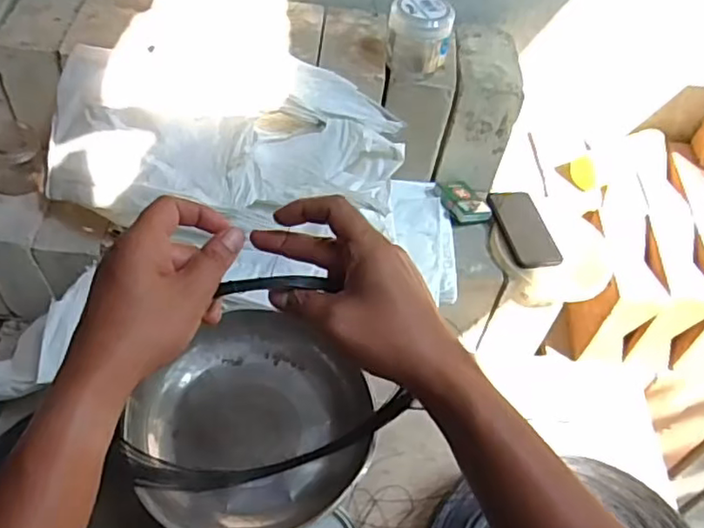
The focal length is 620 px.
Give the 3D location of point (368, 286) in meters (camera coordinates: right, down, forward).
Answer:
(0.010, 0.014, 0.387)

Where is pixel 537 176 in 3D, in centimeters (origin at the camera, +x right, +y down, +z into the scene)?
(33.4, -15.9, 112.4)

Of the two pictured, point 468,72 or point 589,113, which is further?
point 589,113

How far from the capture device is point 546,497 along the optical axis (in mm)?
351

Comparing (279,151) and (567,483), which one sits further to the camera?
(279,151)

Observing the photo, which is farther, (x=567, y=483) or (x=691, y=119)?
(x=691, y=119)

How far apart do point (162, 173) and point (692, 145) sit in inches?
40.23

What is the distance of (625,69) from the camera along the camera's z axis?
121.5 cm

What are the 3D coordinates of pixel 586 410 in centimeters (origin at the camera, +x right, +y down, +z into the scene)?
(37.4, 23.4, 99.7)

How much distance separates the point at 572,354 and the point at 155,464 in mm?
795

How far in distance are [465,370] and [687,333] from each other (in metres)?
0.82

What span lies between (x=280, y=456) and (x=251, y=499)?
0.161ft

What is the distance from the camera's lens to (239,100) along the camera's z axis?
0.89 metres

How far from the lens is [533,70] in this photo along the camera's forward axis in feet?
4.01

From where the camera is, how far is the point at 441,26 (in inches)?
34.73

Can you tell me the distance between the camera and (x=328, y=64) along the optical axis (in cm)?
93.7

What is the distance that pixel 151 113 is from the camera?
858 millimetres

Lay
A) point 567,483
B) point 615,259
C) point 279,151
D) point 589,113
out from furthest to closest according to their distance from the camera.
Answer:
point 589,113 > point 615,259 > point 279,151 > point 567,483

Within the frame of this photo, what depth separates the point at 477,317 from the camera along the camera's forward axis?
3.307ft

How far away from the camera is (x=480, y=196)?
1078 mm

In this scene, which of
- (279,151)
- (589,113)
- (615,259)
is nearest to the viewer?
(279,151)

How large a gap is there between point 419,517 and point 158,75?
0.71 metres
